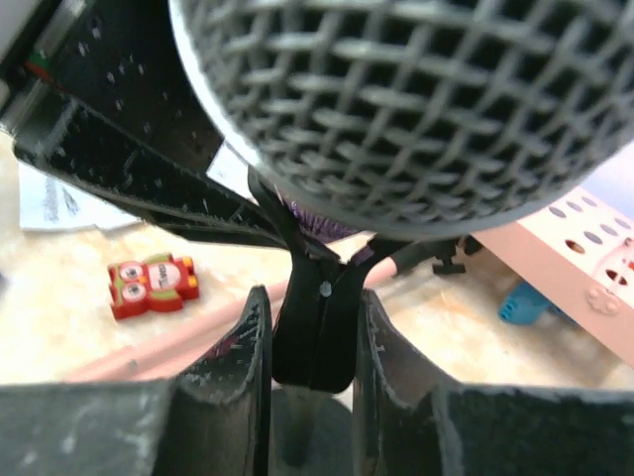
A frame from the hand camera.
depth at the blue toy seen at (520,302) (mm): 386
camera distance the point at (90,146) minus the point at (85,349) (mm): -206
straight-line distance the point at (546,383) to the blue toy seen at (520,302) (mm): 72
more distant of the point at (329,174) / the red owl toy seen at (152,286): red owl toy seen at (152,286)
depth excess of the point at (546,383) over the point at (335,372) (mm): 234
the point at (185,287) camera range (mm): 367
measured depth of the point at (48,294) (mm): 366
